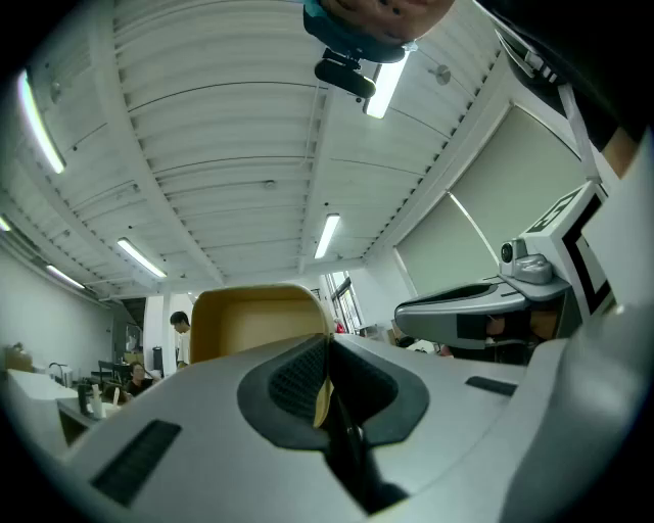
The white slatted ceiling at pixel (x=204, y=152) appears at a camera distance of 1.19 m.
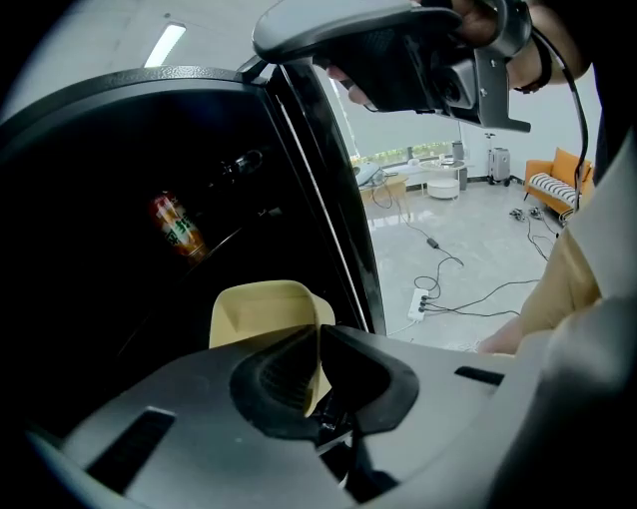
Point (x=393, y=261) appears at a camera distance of 1.38 m.
